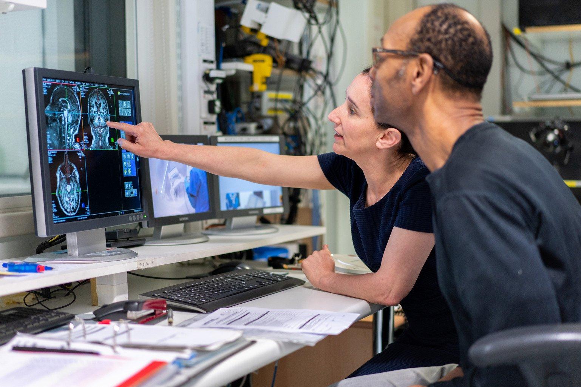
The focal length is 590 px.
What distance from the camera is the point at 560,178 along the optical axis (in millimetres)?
1110

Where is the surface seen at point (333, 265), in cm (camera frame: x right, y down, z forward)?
(12, 20, 164)

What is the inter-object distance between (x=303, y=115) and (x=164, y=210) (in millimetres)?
1514

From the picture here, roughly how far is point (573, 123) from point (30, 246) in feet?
9.42

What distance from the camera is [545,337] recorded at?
2.81ft

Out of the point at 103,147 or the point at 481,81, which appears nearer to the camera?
the point at 481,81

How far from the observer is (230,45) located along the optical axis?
2.71 meters

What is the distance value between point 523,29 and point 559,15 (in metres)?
0.20

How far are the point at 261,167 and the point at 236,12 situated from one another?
4.48 ft

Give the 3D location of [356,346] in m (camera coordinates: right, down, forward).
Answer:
(0.23, 0.53, 2.04)

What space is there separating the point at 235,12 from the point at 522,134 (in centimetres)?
182

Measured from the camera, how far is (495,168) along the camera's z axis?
3.10 ft

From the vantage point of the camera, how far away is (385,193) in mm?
1584

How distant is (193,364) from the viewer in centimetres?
96

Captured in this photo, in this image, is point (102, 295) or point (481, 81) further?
point (102, 295)

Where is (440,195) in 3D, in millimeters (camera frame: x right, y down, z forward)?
(251, 3, 990)

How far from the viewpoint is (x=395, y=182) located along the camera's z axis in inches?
62.0

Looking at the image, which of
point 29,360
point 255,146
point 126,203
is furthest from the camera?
point 255,146

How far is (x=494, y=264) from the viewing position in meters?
0.90

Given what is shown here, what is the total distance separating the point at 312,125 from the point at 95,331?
244 centimetres

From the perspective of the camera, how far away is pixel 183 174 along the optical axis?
1981 mm

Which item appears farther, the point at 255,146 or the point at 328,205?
the point at 328,205

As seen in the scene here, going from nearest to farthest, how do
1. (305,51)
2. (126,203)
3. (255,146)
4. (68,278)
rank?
(68,278) → (126,203) → (255,146) → (305,51)
